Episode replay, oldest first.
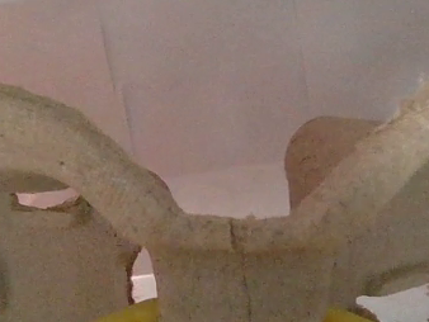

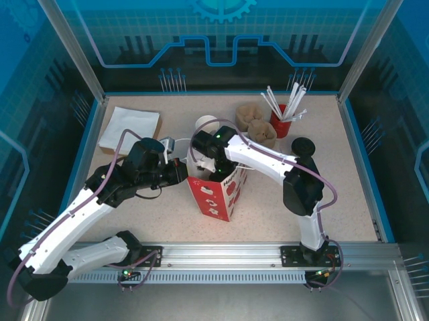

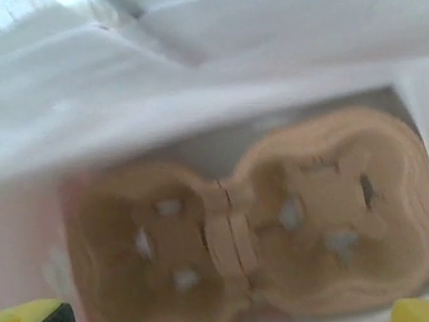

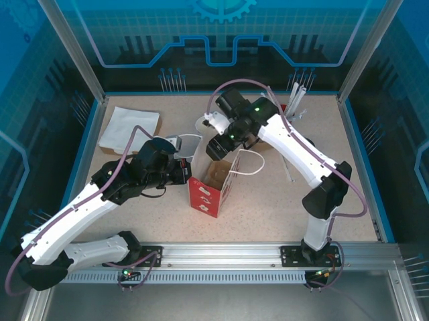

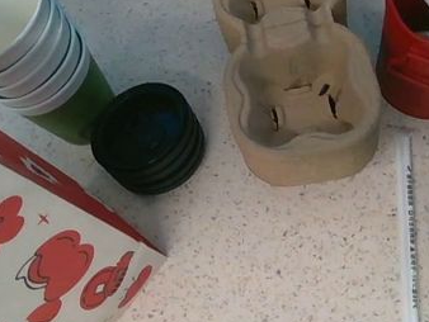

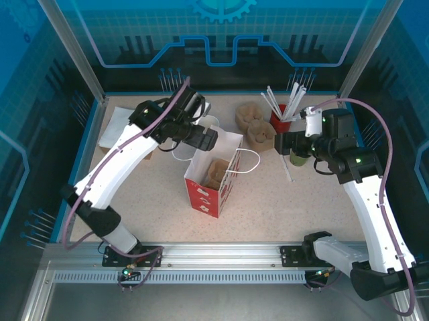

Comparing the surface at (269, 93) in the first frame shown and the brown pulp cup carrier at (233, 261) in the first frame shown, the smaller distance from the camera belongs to the brown pulp cup carrier at (233, 261) in the first frame shown.
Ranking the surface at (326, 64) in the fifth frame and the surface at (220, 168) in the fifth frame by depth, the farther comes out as the surface at (220, 168) in the fifth frame.
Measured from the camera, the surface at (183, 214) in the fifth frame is 0.438 meters away.
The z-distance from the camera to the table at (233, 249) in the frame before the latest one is 0.416 meters.
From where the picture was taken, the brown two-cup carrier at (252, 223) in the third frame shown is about 0.276 meters away.
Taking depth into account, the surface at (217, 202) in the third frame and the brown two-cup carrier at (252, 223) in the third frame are 0.022 meters apart.
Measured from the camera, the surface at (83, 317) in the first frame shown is 0.112 meters away.
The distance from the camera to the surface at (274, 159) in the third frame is 0.270 meters.
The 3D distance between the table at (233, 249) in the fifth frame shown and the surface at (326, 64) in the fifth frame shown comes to 0.168 meters.
